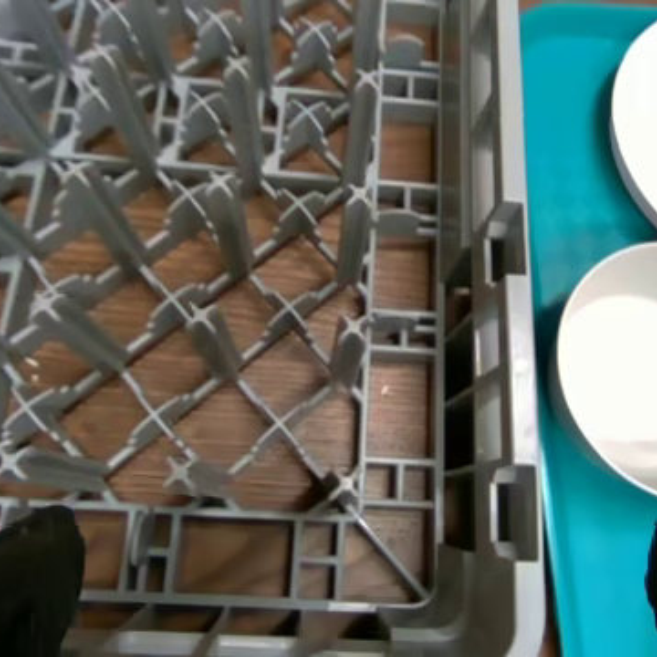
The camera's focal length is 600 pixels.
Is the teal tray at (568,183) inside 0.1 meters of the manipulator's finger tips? No.
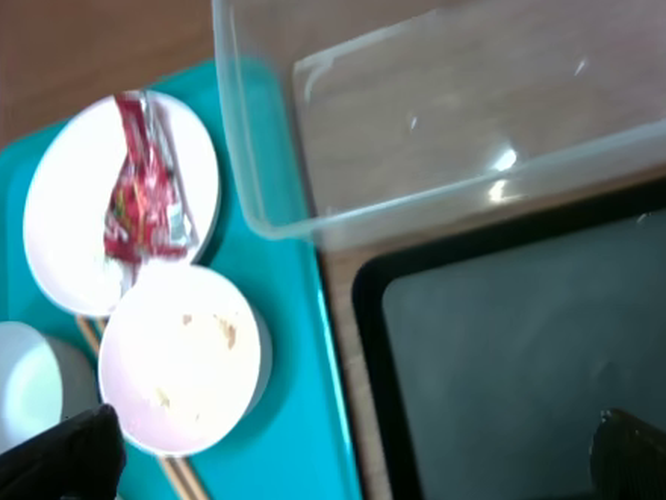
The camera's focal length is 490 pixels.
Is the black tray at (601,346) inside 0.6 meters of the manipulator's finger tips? Yes.
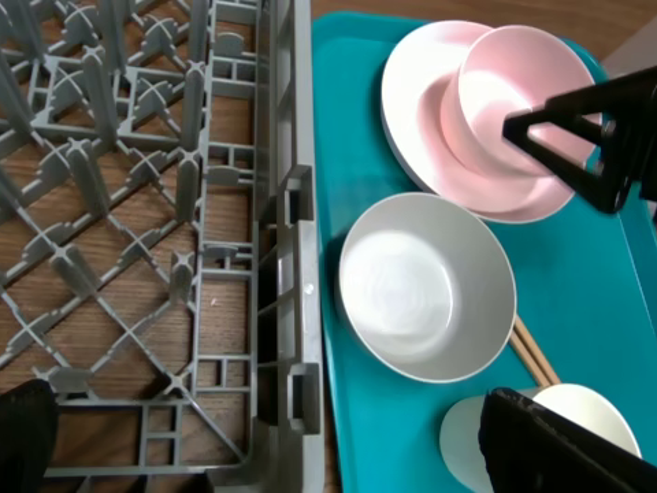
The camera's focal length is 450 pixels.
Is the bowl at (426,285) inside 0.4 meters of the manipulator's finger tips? Yes.
